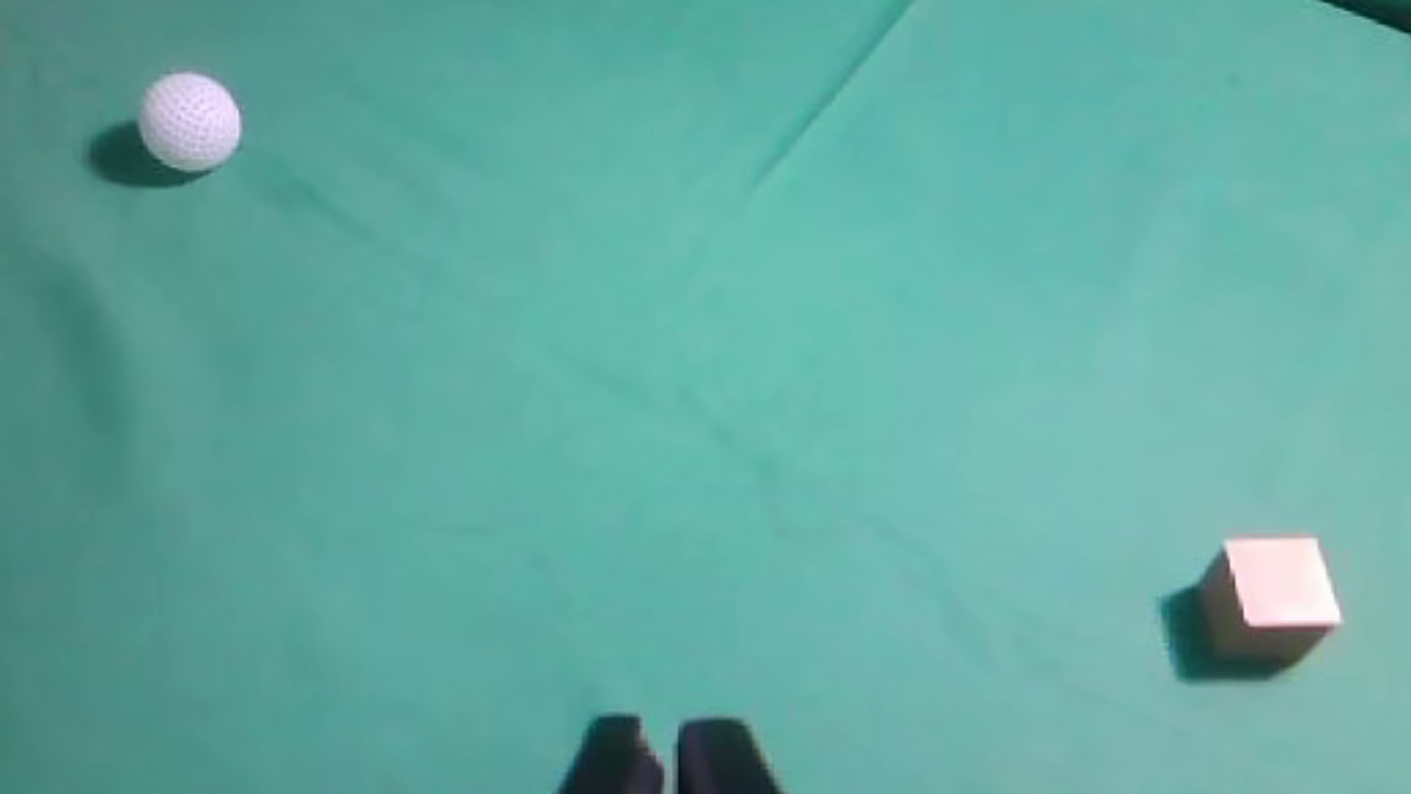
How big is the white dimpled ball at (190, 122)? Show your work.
True span: about 4.1 cm
Edges: (190, 72), (190, 171)
Span in pixels = 171 - 72 = 99 px
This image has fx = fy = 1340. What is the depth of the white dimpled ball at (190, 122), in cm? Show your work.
Distance = focal length * true span / span in pixels = 1340 * 4.1 / 99 = 55.5 cm
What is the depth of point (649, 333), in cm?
54.0
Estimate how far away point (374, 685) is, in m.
0.454
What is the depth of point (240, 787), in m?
0.435
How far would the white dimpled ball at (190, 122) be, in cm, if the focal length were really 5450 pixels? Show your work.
Distance = focal length * true span / span in pixels = 5450 * 4.1 / 99 = 225.7 cm
